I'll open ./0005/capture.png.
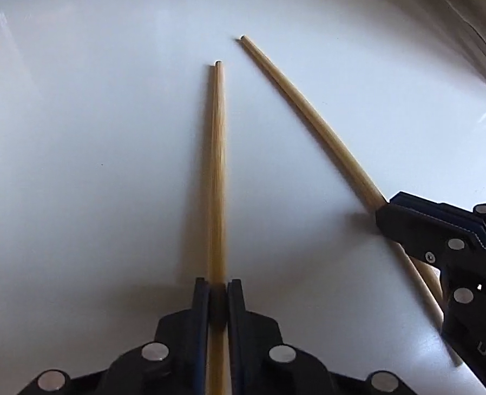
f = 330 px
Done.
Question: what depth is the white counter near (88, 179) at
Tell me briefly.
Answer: Around 5.6 inches.

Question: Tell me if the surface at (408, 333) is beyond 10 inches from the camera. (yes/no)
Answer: no

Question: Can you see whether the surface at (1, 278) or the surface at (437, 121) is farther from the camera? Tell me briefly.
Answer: Probably the surface at (437, 121).

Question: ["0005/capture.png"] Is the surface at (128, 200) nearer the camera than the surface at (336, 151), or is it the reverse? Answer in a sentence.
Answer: The nearer one is the surface at (128, 200).

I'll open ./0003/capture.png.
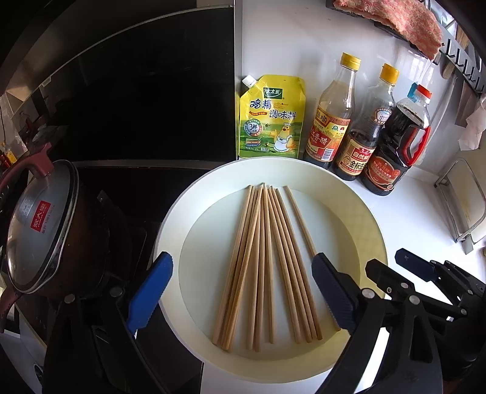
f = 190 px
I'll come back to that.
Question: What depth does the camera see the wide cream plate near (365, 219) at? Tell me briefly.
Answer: About 9.0 inches from the camera.

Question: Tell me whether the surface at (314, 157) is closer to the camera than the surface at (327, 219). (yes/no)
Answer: no

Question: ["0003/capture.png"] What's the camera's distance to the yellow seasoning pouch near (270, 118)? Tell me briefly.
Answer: Depth: 12.9 inches.

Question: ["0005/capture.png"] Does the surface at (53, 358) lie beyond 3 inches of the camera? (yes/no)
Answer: yes

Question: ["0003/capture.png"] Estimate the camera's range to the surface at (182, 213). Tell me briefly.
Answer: 9.3 inches, roughly.

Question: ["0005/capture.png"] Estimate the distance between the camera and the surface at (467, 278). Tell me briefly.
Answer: Estimated at 3.8 inches.

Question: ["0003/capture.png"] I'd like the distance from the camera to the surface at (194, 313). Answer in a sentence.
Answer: It's roughly 7.7 inches from the lens.

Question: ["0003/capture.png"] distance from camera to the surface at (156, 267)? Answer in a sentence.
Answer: It's about 3.5 inches away.

